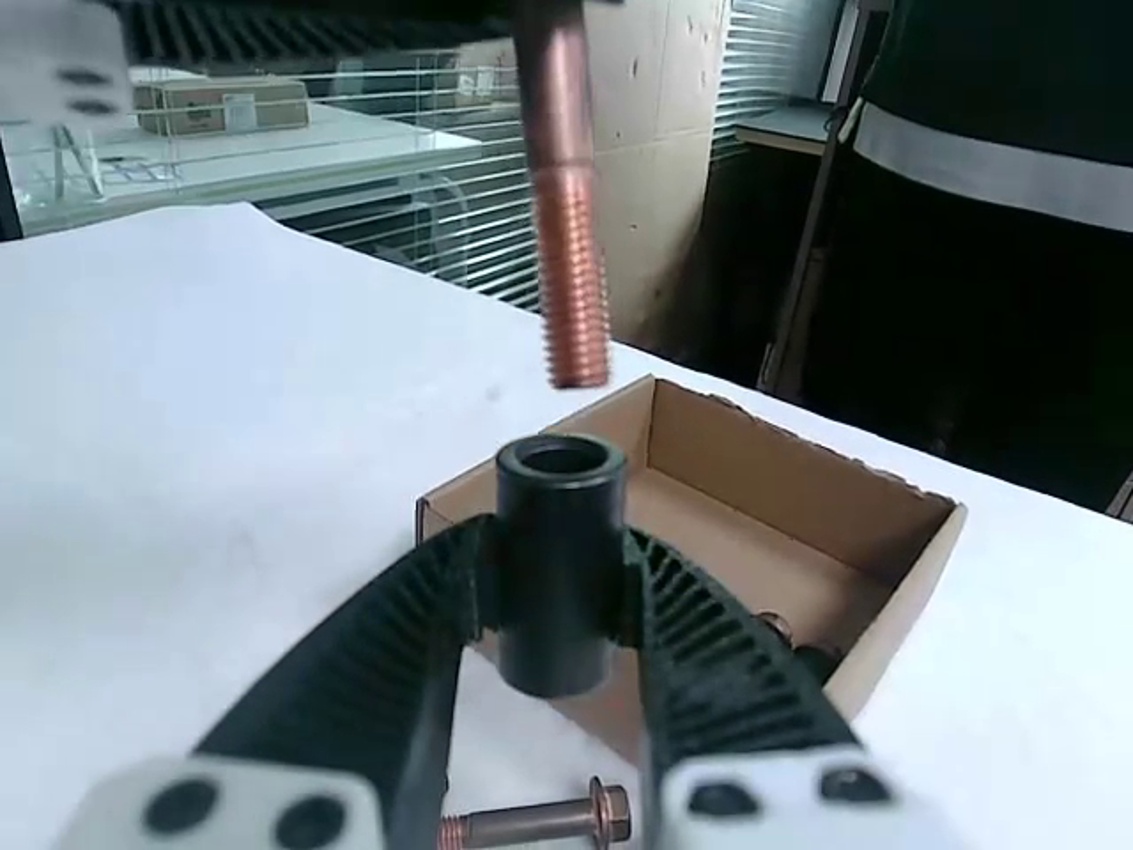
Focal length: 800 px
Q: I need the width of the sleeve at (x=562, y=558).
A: 2.0 cm.
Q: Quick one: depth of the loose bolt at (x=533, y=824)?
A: 23.4 cm.
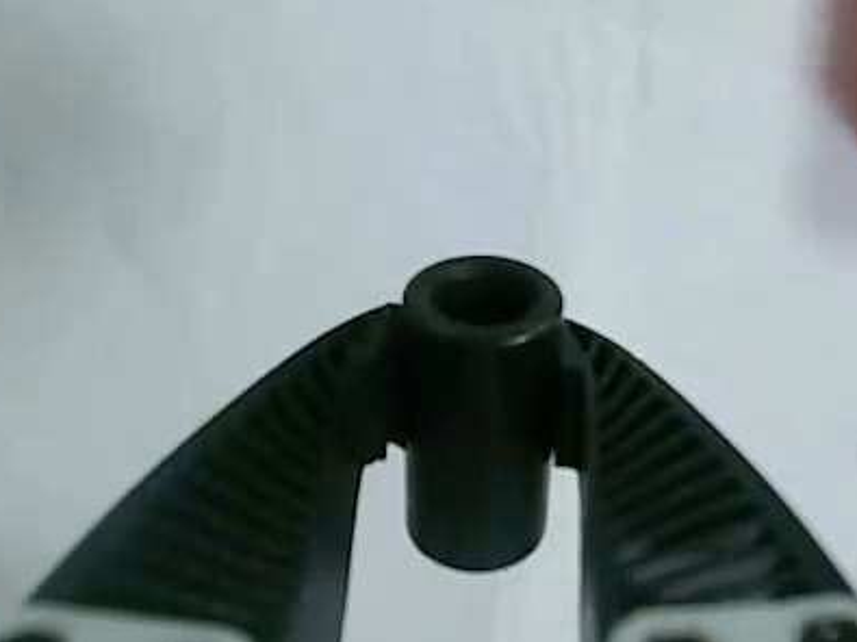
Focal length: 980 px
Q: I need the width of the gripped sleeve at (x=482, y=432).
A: 2.2 cm.
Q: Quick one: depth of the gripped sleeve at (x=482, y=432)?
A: 12.1 cm.
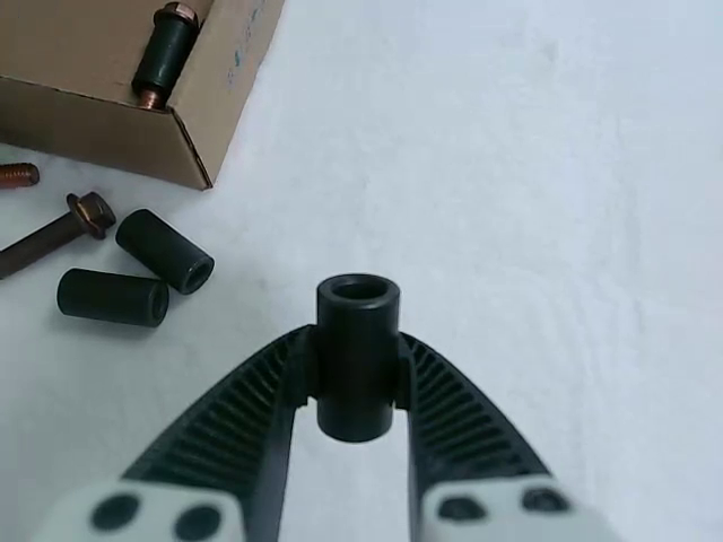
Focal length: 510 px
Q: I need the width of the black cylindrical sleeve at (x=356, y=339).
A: 1.9 cm.
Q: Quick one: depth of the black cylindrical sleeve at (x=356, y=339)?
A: 11.8 cm.
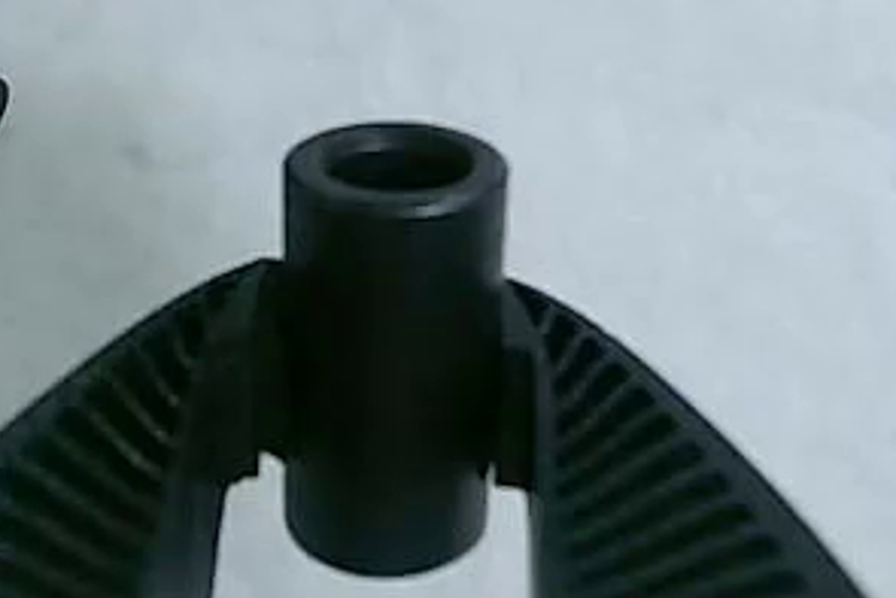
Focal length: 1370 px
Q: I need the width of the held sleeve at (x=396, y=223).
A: 2.0 cm.
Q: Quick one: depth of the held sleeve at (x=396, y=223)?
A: 11.9 cm.
